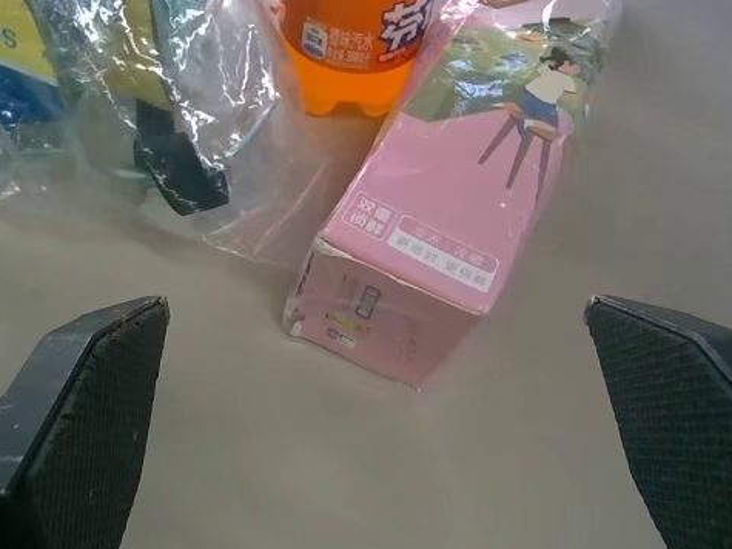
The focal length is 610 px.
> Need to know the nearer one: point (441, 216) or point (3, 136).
point (441, 216)
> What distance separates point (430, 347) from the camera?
17.5 centimetres
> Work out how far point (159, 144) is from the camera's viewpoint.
19.3 centimetres
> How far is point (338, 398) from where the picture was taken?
19.1 centimetres
